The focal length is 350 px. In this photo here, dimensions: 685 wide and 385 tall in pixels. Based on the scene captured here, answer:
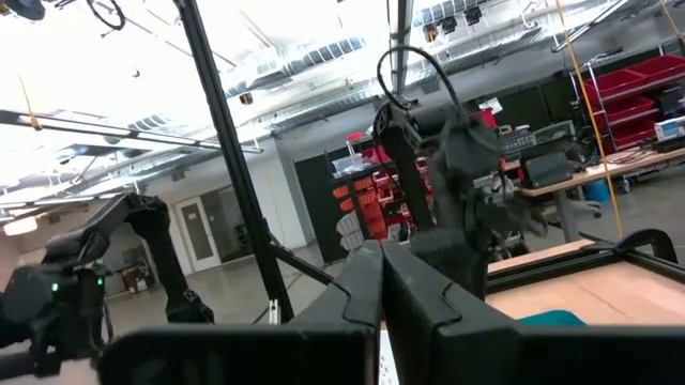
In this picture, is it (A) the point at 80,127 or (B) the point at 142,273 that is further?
(B) the point at 142,273

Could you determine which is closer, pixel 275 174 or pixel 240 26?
pixel 240 26

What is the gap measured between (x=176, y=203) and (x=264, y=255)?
16.140 feet

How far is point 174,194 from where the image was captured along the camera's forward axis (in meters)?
5.139

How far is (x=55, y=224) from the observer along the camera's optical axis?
4879 millimetres

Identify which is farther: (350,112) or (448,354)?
(350,112)

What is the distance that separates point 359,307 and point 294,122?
5.300m

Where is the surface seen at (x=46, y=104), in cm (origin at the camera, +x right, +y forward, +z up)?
(-299.3, 343.5, 91.2)

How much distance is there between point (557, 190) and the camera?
215.9 centimetres

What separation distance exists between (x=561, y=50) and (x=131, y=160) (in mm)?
6239

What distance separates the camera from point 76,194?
4.813 metres

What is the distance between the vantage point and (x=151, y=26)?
3.055m

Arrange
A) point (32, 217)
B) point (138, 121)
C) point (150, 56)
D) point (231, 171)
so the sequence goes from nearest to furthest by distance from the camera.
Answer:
point (231, 171) → point (150, 56) → point (138, 121) → point (32, 217)

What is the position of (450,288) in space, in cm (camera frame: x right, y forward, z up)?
(2.2, 7.1, -1.9)

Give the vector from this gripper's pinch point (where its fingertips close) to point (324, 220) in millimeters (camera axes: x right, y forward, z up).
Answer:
(-277, 4689, -342)

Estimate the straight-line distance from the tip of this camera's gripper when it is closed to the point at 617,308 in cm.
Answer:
62.4

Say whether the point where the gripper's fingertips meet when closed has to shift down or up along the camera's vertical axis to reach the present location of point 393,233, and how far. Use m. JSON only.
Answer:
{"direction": "down", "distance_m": 0.268}

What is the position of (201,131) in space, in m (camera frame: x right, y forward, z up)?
(-2.055, 4.968, 0.922)

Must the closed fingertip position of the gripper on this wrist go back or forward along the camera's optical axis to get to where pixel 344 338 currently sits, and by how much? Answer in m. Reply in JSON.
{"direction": "back", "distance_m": 0.074}

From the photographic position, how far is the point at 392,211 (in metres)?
2.620

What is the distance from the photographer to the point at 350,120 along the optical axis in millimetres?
5182

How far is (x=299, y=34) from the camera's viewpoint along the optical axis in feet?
12.399

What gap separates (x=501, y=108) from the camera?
182.11 inches

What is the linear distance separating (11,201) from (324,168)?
4204mm

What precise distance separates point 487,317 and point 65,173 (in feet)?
19.603

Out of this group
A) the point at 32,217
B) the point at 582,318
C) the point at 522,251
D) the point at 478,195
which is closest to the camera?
the point at 478,195

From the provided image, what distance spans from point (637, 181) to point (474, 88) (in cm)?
225.3
